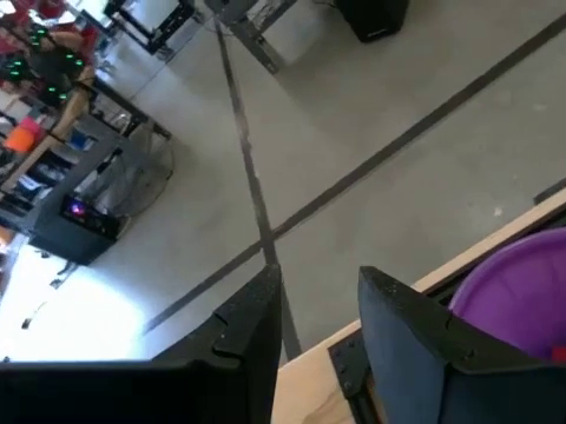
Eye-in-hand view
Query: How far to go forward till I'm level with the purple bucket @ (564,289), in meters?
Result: 0.150 meters
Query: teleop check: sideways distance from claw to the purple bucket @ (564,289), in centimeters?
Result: 19.6 centimeters right
